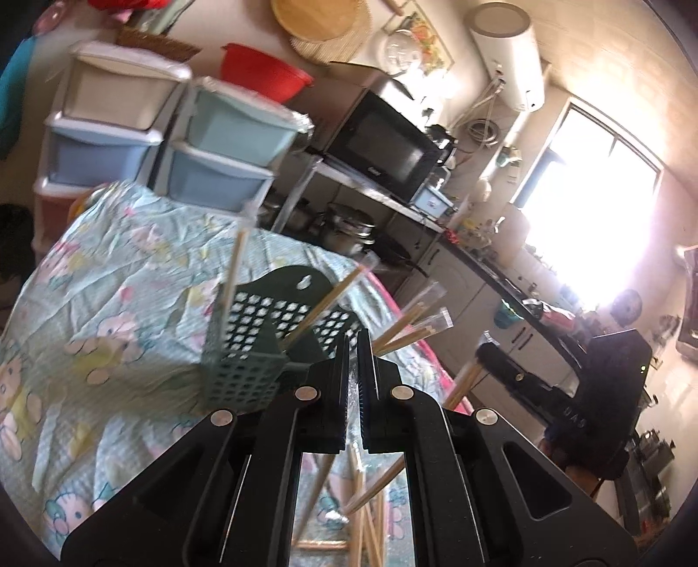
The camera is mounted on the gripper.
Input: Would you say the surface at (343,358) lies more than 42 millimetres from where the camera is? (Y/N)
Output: Y
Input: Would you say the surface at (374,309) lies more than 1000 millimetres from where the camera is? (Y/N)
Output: N
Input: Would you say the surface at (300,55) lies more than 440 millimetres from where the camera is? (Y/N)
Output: Y
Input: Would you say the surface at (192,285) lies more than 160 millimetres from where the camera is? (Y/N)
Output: Y
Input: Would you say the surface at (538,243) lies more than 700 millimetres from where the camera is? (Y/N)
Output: Y
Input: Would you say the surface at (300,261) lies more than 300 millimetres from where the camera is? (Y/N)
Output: Y
